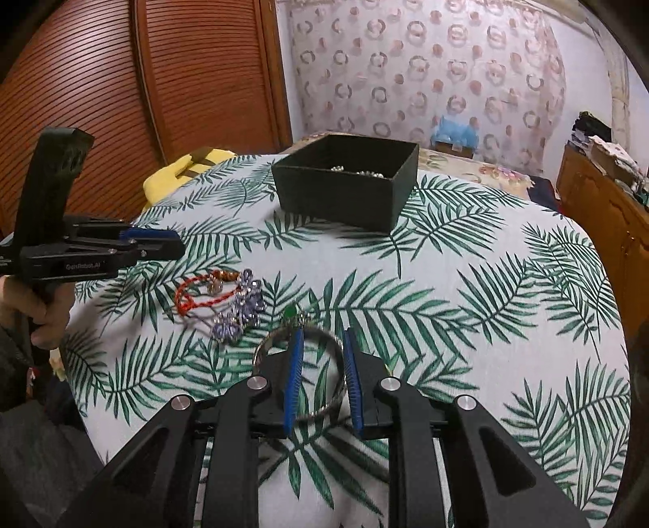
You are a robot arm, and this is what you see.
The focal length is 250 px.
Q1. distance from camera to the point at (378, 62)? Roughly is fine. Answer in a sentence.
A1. I'd say 1418mm.

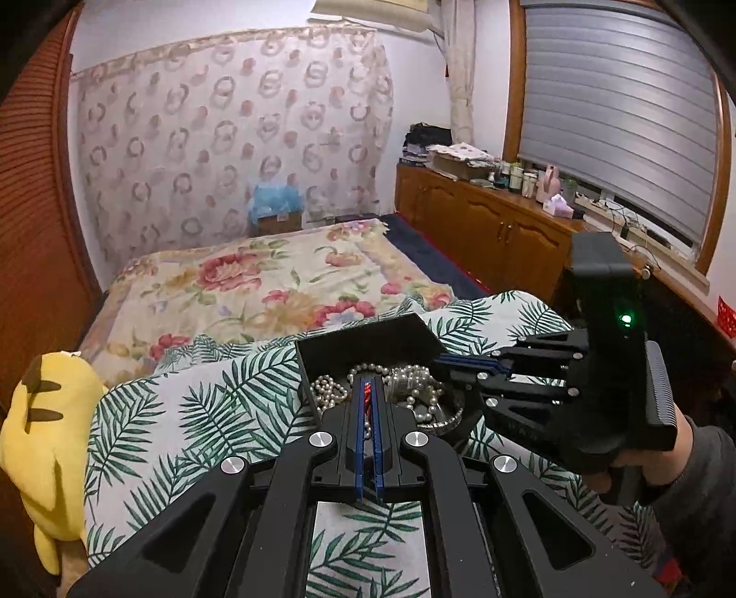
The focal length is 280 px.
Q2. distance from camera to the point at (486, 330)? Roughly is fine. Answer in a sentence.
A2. I'd say 361mm.

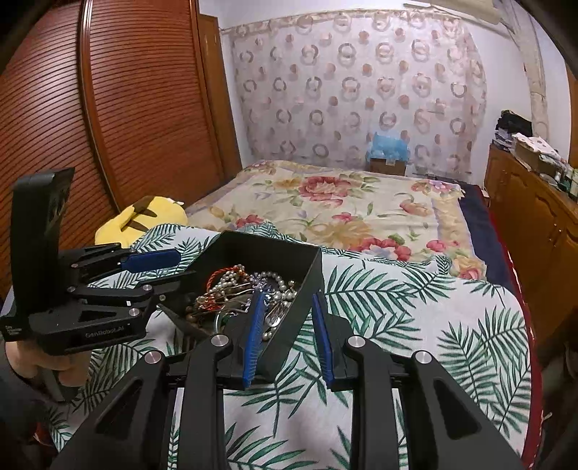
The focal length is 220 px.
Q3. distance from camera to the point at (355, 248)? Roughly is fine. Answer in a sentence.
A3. I'd say 708mm.

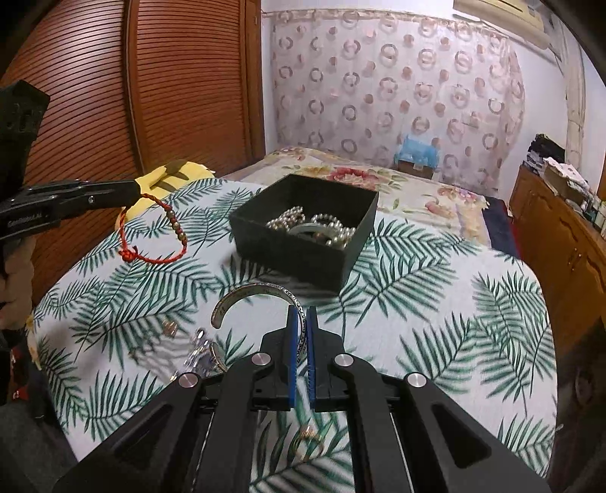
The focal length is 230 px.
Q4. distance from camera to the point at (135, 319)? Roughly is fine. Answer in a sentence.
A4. I'd say 196mm.

